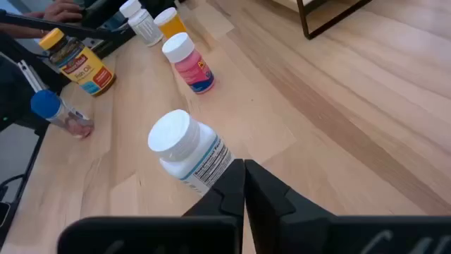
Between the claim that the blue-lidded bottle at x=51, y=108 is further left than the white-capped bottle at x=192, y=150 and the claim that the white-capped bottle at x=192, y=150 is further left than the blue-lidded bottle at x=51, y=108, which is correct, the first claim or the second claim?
the first claim
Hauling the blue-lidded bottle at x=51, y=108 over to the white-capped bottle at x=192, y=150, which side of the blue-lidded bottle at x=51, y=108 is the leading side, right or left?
right
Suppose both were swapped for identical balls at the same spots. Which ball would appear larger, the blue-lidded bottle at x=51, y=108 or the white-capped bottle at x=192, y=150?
the white-capped bottle
